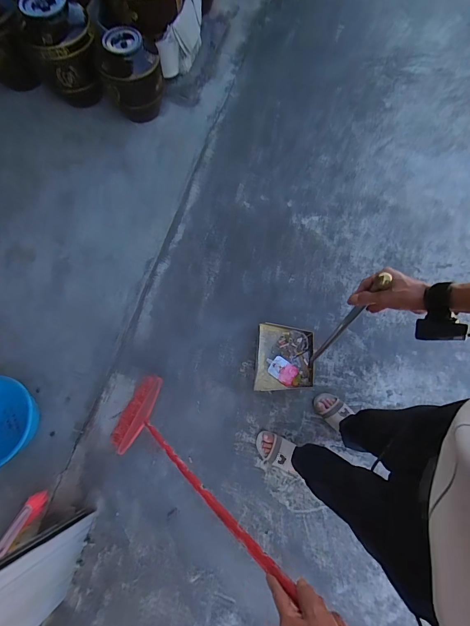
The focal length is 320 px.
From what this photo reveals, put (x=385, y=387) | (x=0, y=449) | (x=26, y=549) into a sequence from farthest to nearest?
(x=385, y=387)
(x=0, y=449)
(x=26, y=549)

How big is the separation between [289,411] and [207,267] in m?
0.711

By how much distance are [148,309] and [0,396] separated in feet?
1.984

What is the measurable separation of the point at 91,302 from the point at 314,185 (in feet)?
3.846

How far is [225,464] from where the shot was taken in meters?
1.202

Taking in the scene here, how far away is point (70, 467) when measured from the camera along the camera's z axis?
1.174 meters

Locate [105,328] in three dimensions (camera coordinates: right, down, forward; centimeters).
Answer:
(-53.8, 6.6, 131.8)

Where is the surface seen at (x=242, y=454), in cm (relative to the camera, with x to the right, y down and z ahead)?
(2.9, 54.3, 121.7)

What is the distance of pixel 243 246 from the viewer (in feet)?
4.783

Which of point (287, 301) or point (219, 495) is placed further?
point (287, 301)

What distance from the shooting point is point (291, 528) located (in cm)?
115.9

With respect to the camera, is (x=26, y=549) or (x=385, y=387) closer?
(x=26, y=549)

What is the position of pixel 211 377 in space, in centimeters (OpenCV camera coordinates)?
(-9.6, 26.2, 128.8)

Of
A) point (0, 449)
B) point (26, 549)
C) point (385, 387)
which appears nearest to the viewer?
point (26, 549)

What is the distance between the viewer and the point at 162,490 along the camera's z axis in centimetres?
118.1

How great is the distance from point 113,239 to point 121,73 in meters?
0.702

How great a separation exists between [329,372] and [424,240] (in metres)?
0.821

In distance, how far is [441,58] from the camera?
1.962 meters

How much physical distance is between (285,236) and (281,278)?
20.6 centimetres

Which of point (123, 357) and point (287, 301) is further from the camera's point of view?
point (287, 301)

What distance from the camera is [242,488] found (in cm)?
118.6

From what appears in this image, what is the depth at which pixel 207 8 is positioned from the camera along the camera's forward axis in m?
1.697

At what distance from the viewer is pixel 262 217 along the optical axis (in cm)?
148.5
